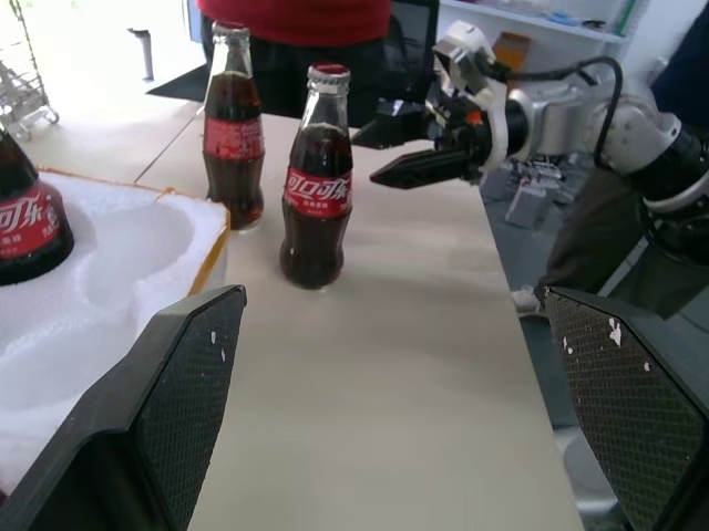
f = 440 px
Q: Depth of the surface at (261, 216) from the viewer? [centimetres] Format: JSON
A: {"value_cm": 44.7}
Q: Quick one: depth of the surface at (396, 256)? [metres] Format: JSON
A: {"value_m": 0.425}
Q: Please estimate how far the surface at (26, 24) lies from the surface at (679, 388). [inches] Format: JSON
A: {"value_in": 26.9}
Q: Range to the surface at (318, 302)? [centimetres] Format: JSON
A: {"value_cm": 36.6}
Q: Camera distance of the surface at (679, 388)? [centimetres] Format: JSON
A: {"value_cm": 6.1}
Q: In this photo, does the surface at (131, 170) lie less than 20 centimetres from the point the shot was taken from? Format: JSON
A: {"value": false}
